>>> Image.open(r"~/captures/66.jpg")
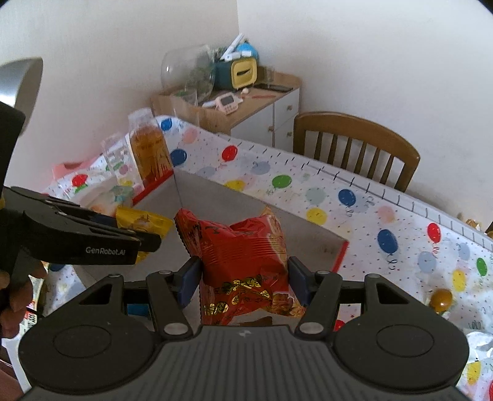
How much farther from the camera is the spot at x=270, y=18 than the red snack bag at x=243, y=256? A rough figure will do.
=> 701mm.
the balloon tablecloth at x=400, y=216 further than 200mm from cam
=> Yep.
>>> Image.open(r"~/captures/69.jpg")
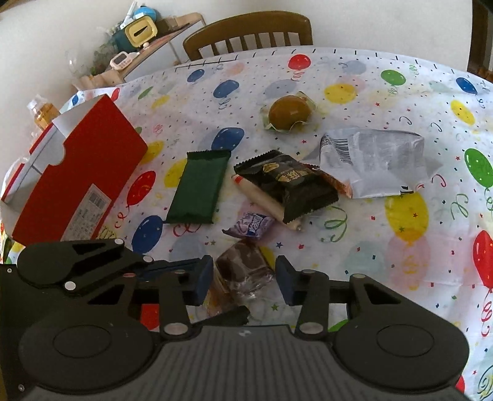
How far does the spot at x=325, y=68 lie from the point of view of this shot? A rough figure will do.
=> 293mm.
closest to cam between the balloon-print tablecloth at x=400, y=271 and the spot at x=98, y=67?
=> The balloon-print tablecloth at x=400, y=271.
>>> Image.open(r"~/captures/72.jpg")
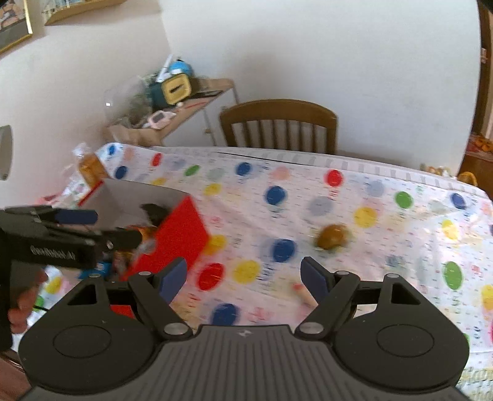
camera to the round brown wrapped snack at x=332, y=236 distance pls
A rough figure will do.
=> 328mm.
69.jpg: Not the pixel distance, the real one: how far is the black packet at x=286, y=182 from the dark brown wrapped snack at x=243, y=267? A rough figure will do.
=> 67mm.
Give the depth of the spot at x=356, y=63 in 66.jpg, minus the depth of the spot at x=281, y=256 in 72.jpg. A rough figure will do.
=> 428mm.
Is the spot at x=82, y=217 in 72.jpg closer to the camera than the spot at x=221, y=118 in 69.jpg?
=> Yep.
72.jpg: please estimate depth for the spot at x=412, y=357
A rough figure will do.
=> 36mm.
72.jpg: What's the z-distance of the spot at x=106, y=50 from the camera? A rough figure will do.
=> 720mm.
